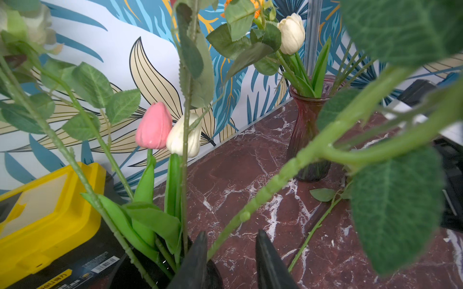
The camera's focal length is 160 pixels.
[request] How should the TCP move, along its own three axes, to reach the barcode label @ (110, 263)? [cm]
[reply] left: 23.9; down: 25.3; forward: 12.3
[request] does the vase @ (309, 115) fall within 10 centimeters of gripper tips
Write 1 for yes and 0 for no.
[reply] 0
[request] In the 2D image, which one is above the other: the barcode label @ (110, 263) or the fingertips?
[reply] the fingertips
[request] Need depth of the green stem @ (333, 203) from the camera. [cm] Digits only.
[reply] 35.1
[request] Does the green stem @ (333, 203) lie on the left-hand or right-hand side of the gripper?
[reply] right
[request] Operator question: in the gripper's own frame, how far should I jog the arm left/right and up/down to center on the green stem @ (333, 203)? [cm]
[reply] right: 22.2; down: 17.8
